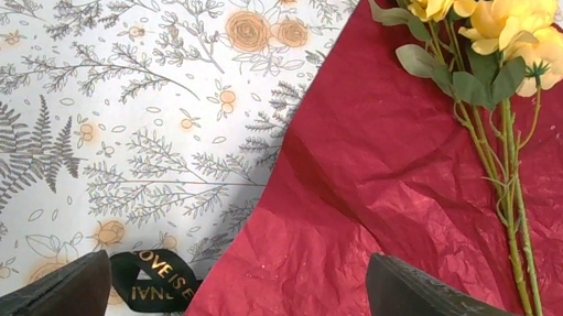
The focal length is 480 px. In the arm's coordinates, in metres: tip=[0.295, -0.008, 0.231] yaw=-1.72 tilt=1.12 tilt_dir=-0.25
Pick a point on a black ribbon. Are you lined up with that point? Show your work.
Black ribbon: at (159, 294)
Spot straight below the gripper: (185, 296)
Gap right in the picture ~ -0.018 m
Gap up in the picture ~ 0.001 m
Picture right, in the arm's axes = (cos(yaw), sin(yaw)) = (cos(-1.72), sin(-1.72)) = (-0.149, -0.989)
Picture up, in the arm's axes = (-sin(yaw), cos(yaw)) = (0.989, -0.149)
Move = gap right * picture right + gap up * picture up = -0.018 * (-0.149, -0.989) + 0.001 * (0.989, -0.149) = (0.004, 0.018) m
Goal = tip + move = (0.295, -0.008) + (0.004, 0.018) = (0.299, 0.010) m
Distance to move = sqrt(0.004**2 + 0.018**2) = 0.018 m
Lined up (within 0.02 m)? 0.018 < 0.02, so yes
